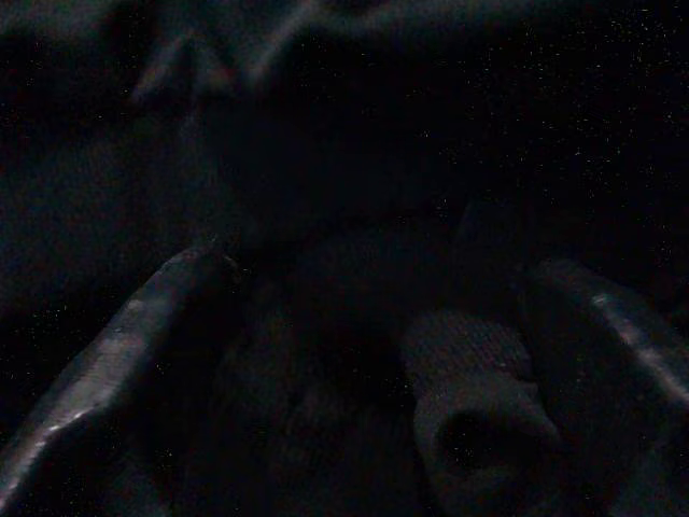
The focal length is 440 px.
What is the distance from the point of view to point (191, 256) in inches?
3.10

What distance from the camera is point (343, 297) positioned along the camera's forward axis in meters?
0.109

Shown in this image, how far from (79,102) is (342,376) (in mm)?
86

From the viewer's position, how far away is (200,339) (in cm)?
7.4

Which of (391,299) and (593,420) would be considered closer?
(593,420)

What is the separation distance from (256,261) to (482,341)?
0.057 m

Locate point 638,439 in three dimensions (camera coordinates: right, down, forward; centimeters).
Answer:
(4.2, 2.6, 6.1)

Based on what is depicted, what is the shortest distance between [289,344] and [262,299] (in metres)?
0.013

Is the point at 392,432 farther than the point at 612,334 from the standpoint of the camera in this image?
Yes

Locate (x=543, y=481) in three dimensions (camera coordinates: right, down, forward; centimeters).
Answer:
(3.6, 4.0, 7.7)

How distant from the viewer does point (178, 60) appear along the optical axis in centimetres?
8.9

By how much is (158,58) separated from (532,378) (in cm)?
9.9

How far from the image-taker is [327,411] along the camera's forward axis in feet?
0.351

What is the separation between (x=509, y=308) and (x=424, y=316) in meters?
0.020

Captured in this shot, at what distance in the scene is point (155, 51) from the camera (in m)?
0.089

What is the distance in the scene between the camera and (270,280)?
0.356 ft

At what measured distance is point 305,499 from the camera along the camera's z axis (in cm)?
10.6

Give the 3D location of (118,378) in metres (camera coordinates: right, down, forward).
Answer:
(-0.034, 0.019, 0.065)

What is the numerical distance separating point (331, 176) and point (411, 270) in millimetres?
30

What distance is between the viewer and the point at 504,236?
105mm

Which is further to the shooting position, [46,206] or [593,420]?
[46,206]
